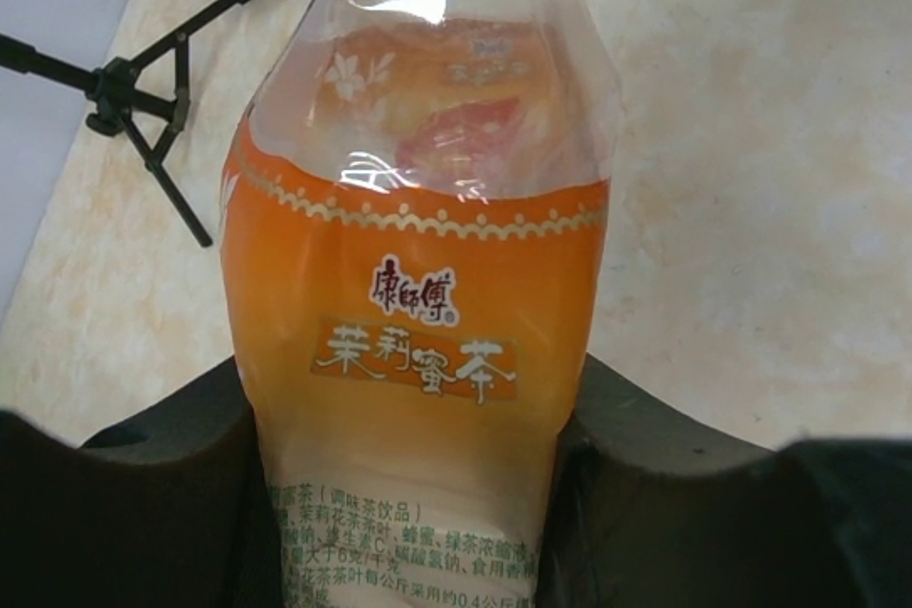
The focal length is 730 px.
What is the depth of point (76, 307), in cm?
57.3
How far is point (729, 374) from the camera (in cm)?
26.1
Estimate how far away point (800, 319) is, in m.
0.25
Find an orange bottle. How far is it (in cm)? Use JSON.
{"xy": [418, 170], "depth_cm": 8.1}
